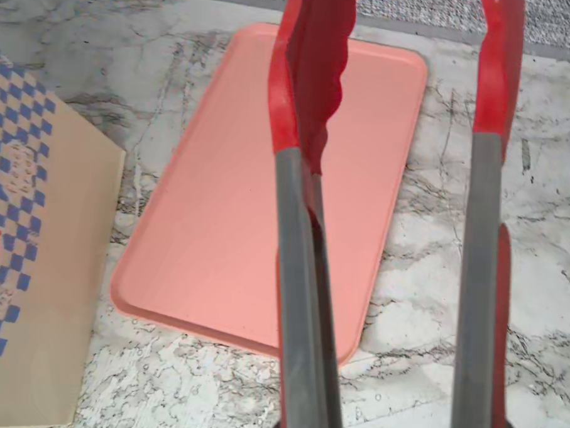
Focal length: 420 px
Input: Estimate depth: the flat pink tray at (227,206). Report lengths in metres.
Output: It's 0.510 m away.
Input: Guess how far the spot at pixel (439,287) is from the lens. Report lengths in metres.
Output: 0.416 m.
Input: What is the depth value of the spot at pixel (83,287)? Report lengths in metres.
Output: The spot at pixel (83,287) sits about 0.476 m away.
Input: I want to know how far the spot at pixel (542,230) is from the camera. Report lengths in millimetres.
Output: Close to 406 mm.
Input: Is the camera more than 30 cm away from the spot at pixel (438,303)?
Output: yes
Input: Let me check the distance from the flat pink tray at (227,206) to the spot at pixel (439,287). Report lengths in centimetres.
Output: My estimate is 25.2 cm.
